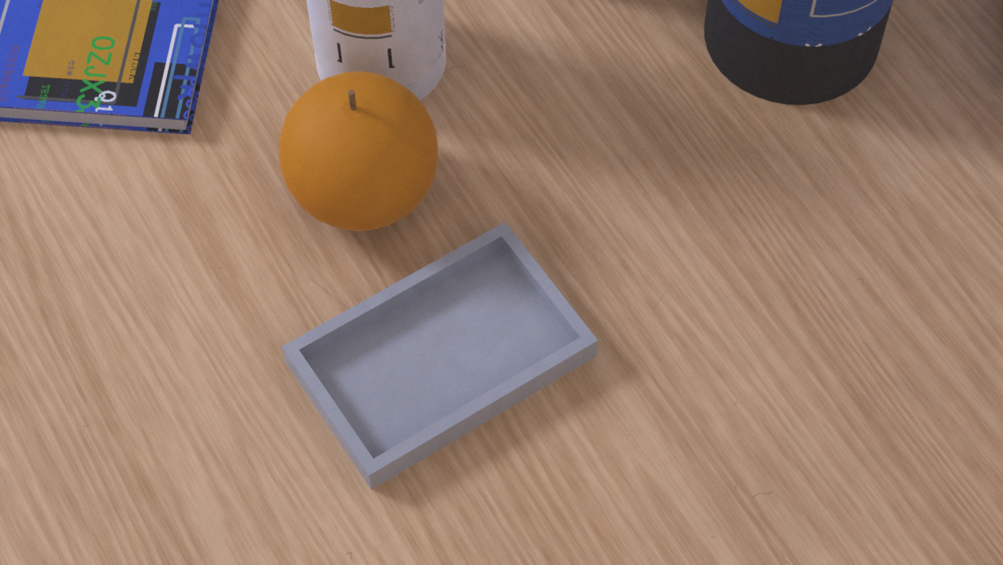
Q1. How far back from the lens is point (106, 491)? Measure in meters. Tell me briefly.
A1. The depth of point (106, 491) is 0.679 m.

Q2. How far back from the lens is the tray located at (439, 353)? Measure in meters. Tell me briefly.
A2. The depth of the tray located at (439, 353) is 0.705 m.

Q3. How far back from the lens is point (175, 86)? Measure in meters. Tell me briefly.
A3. The depth of point (175, 86) is 0.761 m.

